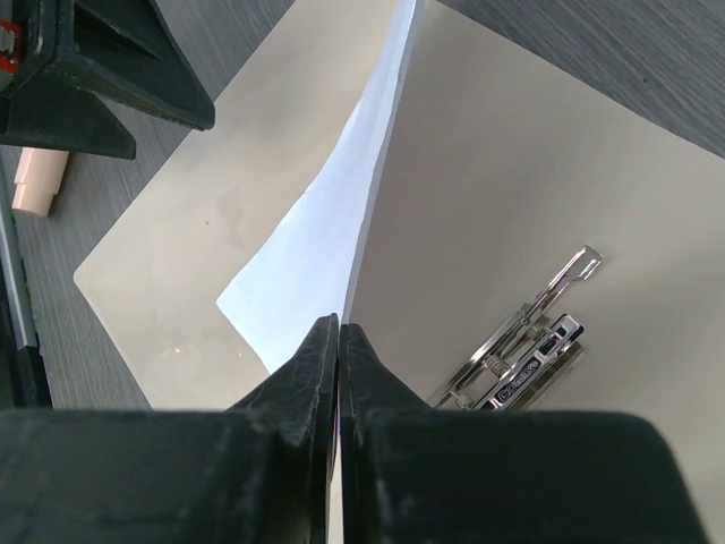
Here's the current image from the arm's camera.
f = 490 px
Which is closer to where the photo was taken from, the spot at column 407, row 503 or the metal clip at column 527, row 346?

The spot at column 407, row 503

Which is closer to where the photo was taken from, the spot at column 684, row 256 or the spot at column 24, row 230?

The spot at column 684, row 256

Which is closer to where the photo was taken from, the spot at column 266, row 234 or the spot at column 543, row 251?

The spot at column 543, row 251

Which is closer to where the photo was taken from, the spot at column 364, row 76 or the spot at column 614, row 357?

The spot at column 614, row 357

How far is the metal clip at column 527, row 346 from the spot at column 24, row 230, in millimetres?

409 millimetres

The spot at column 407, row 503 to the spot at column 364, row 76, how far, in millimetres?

310 millimetres

